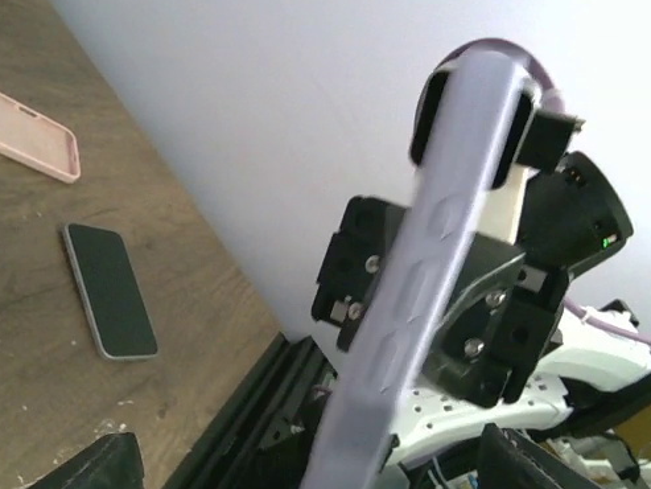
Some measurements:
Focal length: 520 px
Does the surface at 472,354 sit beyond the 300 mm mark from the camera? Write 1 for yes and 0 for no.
0
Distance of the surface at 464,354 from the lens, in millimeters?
202
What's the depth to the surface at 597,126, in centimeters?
68.4
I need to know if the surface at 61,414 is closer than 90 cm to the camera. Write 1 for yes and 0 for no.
1
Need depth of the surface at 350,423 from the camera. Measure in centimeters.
9.4
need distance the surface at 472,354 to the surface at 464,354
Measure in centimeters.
0.3
